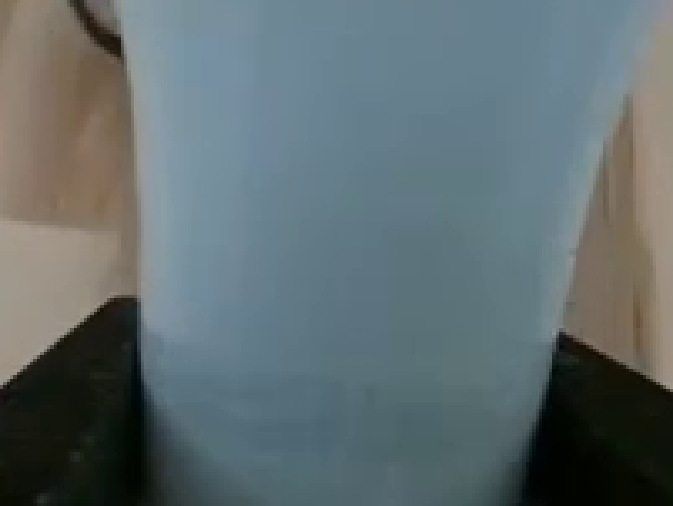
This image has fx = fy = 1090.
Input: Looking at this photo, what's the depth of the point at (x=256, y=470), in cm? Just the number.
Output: 8.0
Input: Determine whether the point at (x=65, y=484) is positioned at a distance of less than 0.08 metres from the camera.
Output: Yes
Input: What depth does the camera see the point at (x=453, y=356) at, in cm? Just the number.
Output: 7.6
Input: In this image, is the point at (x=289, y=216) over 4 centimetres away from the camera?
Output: Yes
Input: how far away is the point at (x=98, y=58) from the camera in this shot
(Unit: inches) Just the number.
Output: 10.8
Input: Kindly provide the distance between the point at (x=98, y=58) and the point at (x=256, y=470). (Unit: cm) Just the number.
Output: 21.2
